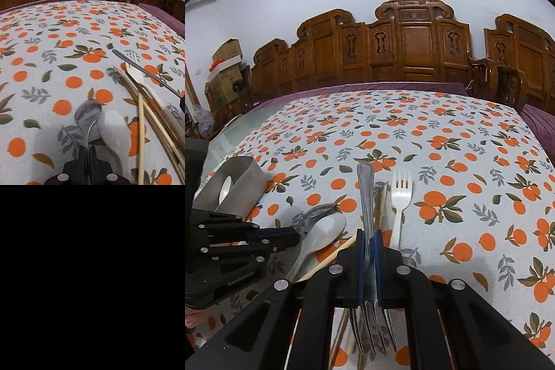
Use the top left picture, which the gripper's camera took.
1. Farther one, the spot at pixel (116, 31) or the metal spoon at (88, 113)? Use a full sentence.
Of the two, the spot at pixel (116, 31) and the metal spoon at (88, 113), the farther is the spot at pixel (116, 31).
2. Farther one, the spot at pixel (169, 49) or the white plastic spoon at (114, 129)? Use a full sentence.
Of the two, the spot at pixel (169, 49) and the white plastic spoon at (114, 129), the farther is the spot at pixel (169, 49).
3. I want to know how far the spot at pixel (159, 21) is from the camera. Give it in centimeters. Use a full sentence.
Measured from the camera, the spot at pixel (159, 21) is 42.7 cm away.
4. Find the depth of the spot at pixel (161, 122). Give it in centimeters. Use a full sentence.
Relative to the camera, the spot at pixel (161, 122) sits at a depth of 15.4 cm.
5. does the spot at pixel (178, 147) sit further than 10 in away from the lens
No.
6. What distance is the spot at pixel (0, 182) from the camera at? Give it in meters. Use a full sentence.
The spot at pixel (0, 182) has a depth from the camera of 0.092 m.
